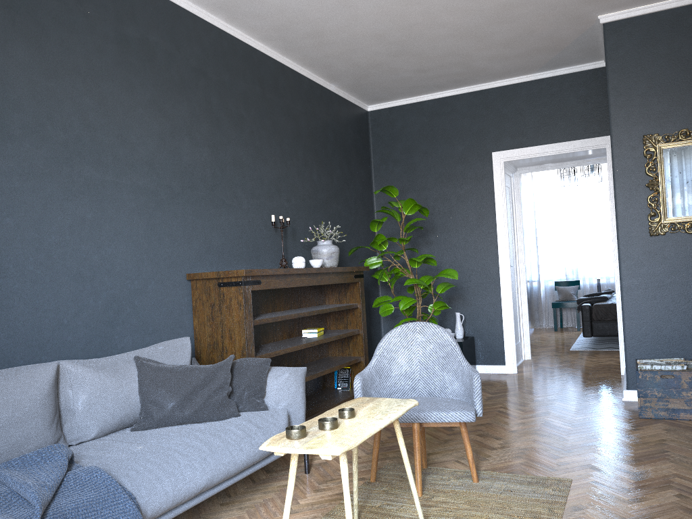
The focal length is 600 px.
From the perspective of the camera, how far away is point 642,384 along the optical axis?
4.08m

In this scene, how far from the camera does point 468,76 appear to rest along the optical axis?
5931mm

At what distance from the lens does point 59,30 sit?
10.2 feet

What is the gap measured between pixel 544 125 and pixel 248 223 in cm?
327

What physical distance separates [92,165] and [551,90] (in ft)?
14.8

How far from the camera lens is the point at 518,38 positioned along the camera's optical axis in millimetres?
5043

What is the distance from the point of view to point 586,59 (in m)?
5.66

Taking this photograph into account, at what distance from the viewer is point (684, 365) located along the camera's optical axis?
4126 mm

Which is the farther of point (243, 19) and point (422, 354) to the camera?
point (243, 19)

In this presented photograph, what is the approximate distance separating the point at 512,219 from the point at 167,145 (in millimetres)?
4327

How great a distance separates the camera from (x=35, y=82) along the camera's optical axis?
2958 mm

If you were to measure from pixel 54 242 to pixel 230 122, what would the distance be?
1.80m

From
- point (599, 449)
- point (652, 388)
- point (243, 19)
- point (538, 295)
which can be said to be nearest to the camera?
point (599, 449)

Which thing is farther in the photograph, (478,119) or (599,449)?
(478,119)

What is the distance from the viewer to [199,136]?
13.4 feet

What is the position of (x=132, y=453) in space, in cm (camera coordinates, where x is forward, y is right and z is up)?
(245, -87, -75)

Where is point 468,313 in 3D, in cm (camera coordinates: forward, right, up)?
(634, 130, -47)

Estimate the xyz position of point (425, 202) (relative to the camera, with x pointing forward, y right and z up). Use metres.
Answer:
(6.52, 0.86, 0.73)

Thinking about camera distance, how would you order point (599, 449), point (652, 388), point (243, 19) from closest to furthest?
point (599, 449) < point (652, 388) < point (243, 19)

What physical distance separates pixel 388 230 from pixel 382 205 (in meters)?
0.29

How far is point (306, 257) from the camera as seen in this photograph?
5.31 metres

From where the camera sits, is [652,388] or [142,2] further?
[652,388]

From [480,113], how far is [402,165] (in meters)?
0.99
